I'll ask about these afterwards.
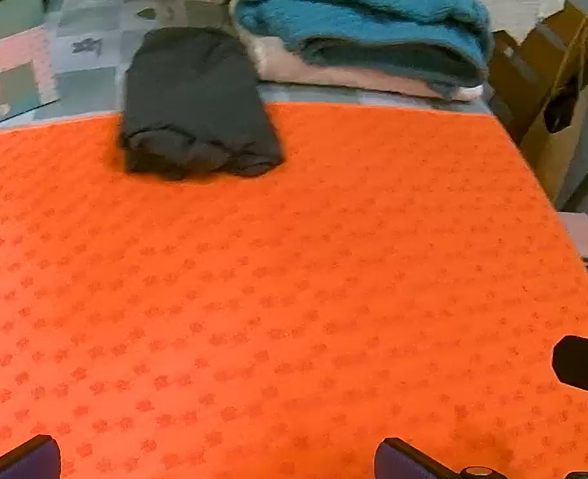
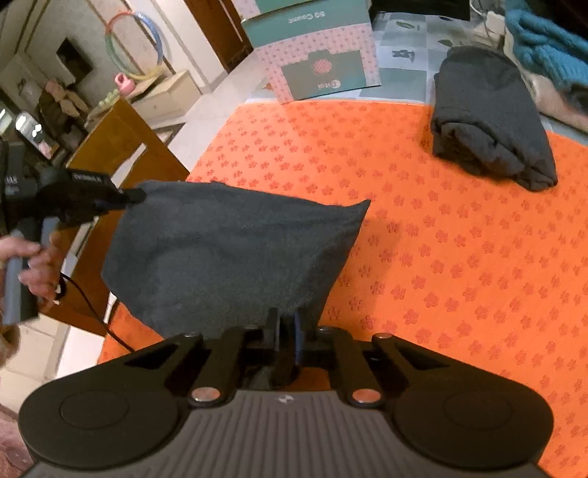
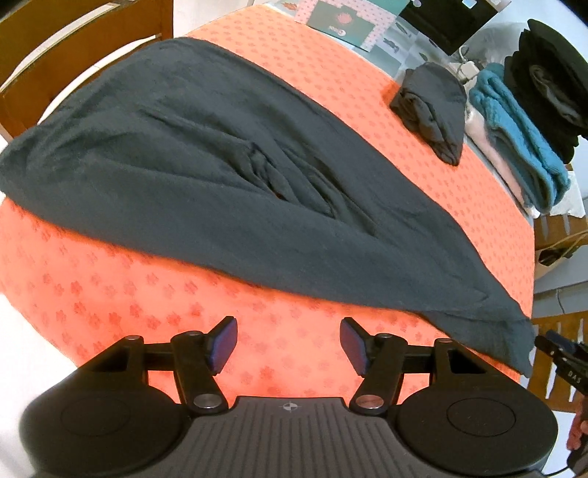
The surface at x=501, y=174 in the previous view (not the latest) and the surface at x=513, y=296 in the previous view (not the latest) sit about 11.7 cm from each other.
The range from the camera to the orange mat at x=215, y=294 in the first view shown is 38.3 cm.
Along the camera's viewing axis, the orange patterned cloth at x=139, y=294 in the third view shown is 19.9 cm out.
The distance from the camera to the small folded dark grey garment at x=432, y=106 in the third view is 33.2 cm.
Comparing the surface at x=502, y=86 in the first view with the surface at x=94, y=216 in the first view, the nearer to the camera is the surface at x=94, y=216 in the first view.
